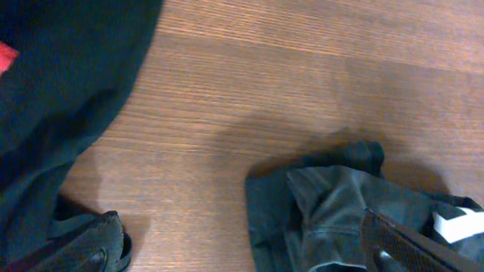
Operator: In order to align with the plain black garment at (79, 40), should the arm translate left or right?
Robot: Hmm, left.
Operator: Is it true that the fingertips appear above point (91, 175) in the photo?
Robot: No.
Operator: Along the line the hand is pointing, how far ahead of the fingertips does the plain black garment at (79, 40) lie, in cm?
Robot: Estimated 13.3 cm.
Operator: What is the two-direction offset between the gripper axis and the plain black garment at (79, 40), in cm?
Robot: The gripper should go 12.7 cm left and 5.6 cm up.
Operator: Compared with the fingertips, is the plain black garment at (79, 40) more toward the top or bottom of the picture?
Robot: The plain black garment at (79, 40) is nearer the top of the picture than the fingertips.
